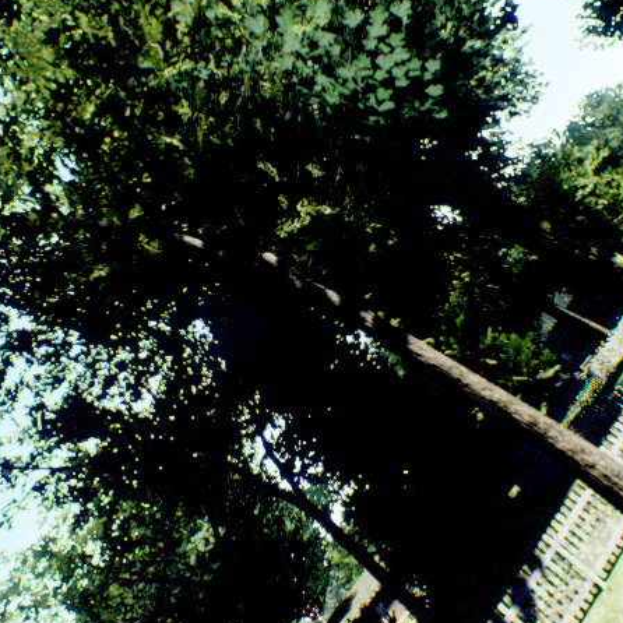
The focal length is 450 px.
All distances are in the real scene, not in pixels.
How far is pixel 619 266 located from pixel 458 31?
473 inches

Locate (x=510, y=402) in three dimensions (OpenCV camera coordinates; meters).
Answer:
(3.41, 1.52, 7.95)

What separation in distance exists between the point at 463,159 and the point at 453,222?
7.59 metres

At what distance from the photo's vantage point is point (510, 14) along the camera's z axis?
48.9ft

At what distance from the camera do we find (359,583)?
5597 centimetres

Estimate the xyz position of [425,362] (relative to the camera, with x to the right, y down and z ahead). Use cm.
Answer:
(213, 91, 859)

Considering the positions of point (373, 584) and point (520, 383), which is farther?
point (373, 584)

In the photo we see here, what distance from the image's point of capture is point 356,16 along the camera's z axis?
10.3 m

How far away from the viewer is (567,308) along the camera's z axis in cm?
7149

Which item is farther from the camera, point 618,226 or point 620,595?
point 618,226

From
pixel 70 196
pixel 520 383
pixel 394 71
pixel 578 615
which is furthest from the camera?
pixel 520 383

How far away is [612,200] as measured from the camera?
657 inches

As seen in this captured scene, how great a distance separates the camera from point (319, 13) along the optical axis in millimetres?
9350

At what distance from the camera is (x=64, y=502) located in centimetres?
1780

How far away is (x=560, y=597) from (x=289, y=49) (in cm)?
1363

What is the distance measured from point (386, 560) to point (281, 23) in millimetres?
15903

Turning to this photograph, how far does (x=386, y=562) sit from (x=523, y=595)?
231 inches

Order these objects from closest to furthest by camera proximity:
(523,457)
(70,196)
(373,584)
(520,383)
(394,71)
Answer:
(70,196) < (394,71) < (523,457) < (520,383) < (373,584)

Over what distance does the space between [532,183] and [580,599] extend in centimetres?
1402

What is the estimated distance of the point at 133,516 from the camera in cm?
2928

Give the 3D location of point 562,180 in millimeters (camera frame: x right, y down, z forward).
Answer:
(9715, -5150, 17220)

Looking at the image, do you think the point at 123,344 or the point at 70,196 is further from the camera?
the point at 123,344

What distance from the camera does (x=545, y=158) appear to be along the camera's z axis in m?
17.5
